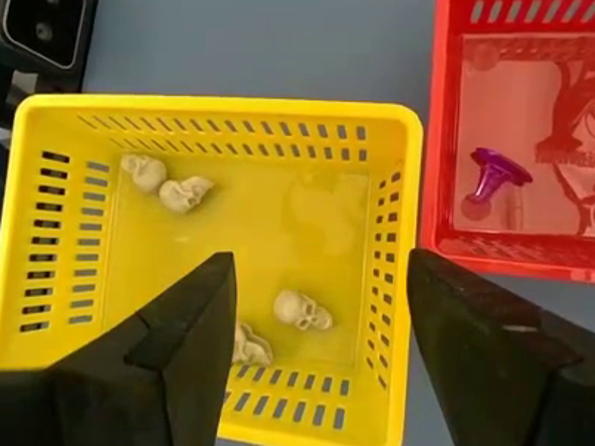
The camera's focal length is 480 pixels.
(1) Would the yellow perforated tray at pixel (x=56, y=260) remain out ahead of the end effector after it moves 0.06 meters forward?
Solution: yes
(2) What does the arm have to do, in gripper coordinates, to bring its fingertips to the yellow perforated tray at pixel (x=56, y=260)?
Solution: left by 0.103 meters; down by 0.039 meters; forward by 0.086 meters
